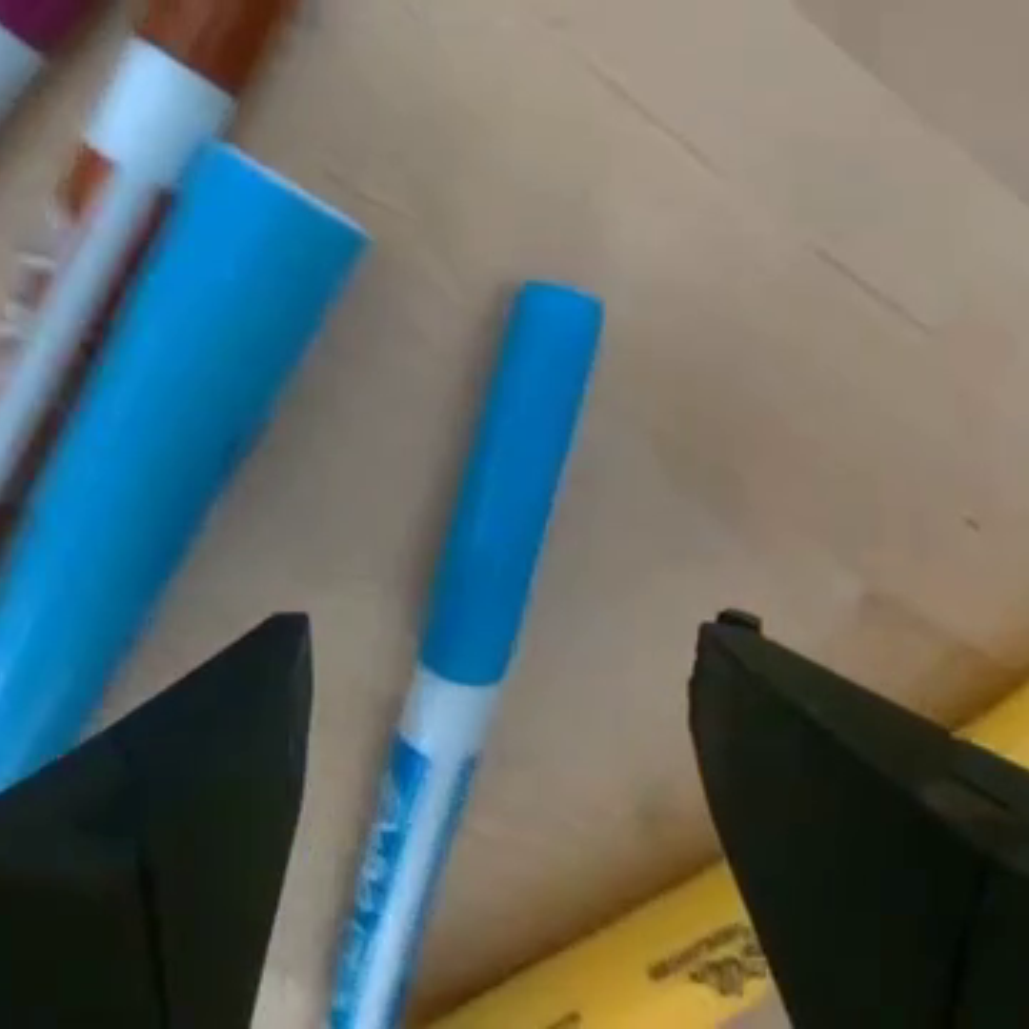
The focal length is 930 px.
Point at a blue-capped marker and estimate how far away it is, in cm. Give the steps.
Pixel: (553, 338)
Endpoints: (425, 650), (505, 673)
Span in the image = sqrt((505 - 425)^2 + (673 - 650)^2) = 83 px
Actual span ≈ 1.0 cm
Depth = focal length * actual span / span in the image = 930 * 1.0 / 83 = 11.2 cm
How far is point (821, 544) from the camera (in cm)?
12.6
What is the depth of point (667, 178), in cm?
11.0
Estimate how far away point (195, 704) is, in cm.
7.9
